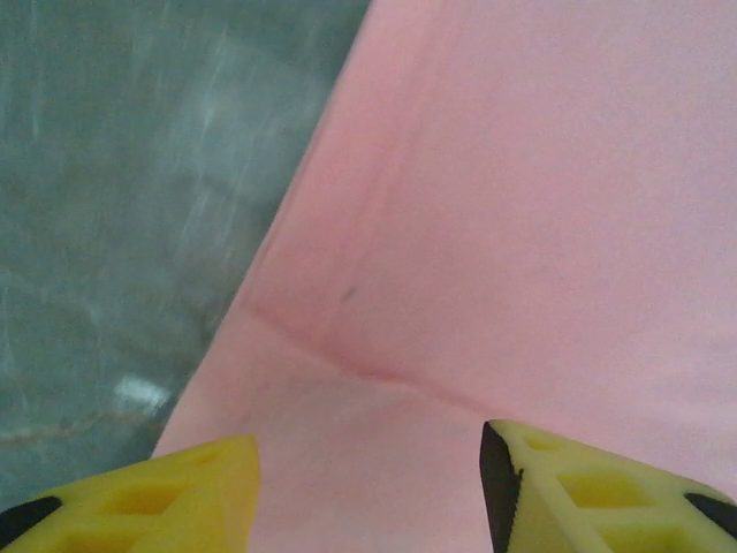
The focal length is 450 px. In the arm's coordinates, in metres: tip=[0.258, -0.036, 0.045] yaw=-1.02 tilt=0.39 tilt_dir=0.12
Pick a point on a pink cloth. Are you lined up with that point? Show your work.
Pink cloth: at (502, 239)
Spot straight below the gripper: (349, 390)
Gap right in the picture: about 0.044 m
Gap up in the picture: about 0.041 m
Picture right, in the arm's axes = (cos(yaw), sin(yaw)) = (cos(-1.02), sin(-1.02)) = (0.523, -0.852)
Picture up, in the arm's axes = (-sin(yaw), cos(yaw)) = (0.852, 0.523)
Move = gap right * picture right + gap up * picture up = 0.044 * (0.523, -0.852) + 0.041 * (0.852, 0.523) = (0.058, -0.016) m
Target = tip + move = (0.258, -0.036) + (0.058, -0.016) = (0.316, -0.052) m
Distance to move = sqrt(0.058^2 + (-0.016)^2) = 0.060 m
Lined up (within 0.02 m)? 0.060 >= 0.02, so no
